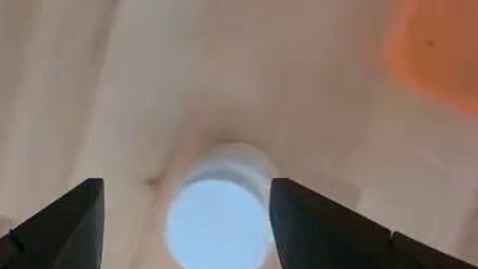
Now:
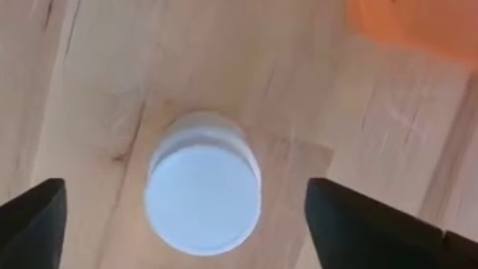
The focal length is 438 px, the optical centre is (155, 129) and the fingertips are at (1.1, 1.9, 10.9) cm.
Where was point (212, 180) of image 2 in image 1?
[227, 210]
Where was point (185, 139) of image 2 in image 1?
[212, 169]
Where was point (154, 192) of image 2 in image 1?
[172, 218]
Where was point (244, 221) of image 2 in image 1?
[255, 249]
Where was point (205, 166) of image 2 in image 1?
[221, 197]
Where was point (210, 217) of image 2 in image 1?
[223, 245]
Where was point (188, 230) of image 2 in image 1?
[205, 255]
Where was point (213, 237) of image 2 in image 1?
[226, 262]
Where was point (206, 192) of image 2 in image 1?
[221, 220]
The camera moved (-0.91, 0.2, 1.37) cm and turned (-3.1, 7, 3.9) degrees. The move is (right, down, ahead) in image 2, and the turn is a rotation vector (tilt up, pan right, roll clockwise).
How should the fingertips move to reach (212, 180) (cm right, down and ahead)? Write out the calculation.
In image 1: (227, 210)
Lens distortion: small
Corrected for the turn = (227, 210) rotated by (3.1, -7, -3.9) degrees = (177, 182)
Disparity in x = 177 - 212 = -35 px
Pixels from centre = 177 - 155 = 22 px
Depth = (focal length × move right - pixels from centre × move ahead) / disparity = (438 × (-0.91) - 22 × 1.37) / (-35) = (-398.58 - 30.14) / (-35) = -428.72 / (-35) = 12.2 cm
Right of the camera = (x - centre x) × depth / focal length = (212 - 155) × 12.2 / 438 = 1.6 cm
Down from the camera = (y - centre y) × depth / focal length = (180 - 129) × 12.2 / 438 = 1.4 cm
From the fingertips = (right, down, depth) - fingertips = (1.6, 1.4, 12.2) - (1.1, 1.9, 10.9) = (0.5, -0.5, 1.3) cm
If I closed now, would that point be between the fingertips? maybe
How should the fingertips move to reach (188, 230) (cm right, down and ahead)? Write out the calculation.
In image 1: (205, 255)
Lens distortion: small
Corrected for the turn = (205, 255) rotated by (3.1, -7, -3.9) degrees = (158, 227)
Disparity in x = 158 - 188 = -30 px
Pixels from centre = 158 - 155 = 3 px
Depth = (focal length × move right - pixels from centre × move ahead) / disparity = (438 × (-0.91) - 3 × 1.37) / (-30) = (-398.58 - 4.11) / (-30) = -402.69 / (-30) = 13.4 cm
Right of the camera = (x - centre x) × depth / focal length = (188 - 155) × 13.4 / 438 = 1.0 cm
Down from the camera = (y - centre y) × depth / focal length = (230 - 129) × 13.4 / 438 = 3.1 cm
From the fingertips = (right, down, depth) - fingertips = (1.0, 3.1, 13.4) - (1.1, 1.9, 10.9) = (-0.1, 1.2, 2.5) cm
If I closed now, would that point be between the fingertips? no
